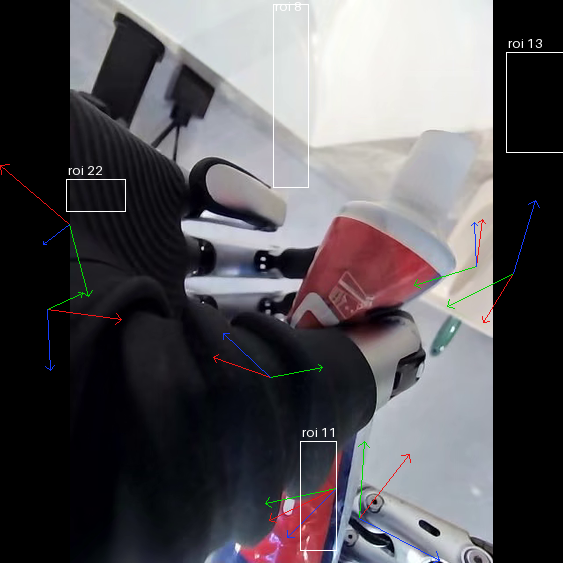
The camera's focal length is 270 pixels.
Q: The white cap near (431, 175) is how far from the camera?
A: 0.077 meters
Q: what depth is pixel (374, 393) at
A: 0.074 meters
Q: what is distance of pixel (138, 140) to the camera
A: 0.072 meters
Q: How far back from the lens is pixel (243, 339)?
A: 0.063 meters
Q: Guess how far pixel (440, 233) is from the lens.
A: 0.078 meters
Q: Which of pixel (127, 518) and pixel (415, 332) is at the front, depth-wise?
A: pixel (127, 518)
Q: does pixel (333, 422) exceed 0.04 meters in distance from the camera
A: yes
